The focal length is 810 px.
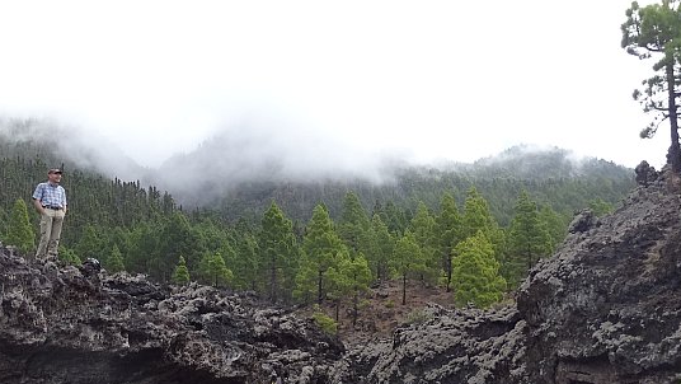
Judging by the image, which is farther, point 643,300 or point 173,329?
point 643,300

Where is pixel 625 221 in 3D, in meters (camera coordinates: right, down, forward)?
(10.38, 1.07, 30.37)

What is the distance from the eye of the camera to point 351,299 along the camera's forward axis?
60.8 meters

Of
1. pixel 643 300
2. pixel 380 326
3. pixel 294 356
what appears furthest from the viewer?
pixel 380 326

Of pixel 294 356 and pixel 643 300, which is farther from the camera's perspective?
pixel 294 356

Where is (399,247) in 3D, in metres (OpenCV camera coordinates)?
(4.20, 3.98, 59.60)

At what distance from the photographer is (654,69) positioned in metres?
33.3

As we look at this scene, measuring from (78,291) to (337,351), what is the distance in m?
32.5

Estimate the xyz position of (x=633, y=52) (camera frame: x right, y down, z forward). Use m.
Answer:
(12.18, -5.84, 34.42)

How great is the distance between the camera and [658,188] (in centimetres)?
3301

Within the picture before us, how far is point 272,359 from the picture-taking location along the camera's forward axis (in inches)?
1484

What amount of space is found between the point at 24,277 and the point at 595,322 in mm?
20026

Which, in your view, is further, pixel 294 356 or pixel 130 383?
pixel 294 356

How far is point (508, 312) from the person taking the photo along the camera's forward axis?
34.0m

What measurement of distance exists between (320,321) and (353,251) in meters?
15.9

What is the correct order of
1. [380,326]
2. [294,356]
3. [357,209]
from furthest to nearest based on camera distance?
1. [357,209]
2. [380,326]
3. [294,356]

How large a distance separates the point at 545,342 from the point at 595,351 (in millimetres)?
2403

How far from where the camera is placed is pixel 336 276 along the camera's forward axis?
2138 inches

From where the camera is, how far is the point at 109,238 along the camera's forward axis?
6772cm

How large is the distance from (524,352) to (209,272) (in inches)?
1396

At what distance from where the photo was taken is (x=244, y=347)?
30.3 m

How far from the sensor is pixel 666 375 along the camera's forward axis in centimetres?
2404

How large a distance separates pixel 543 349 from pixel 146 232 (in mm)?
44419
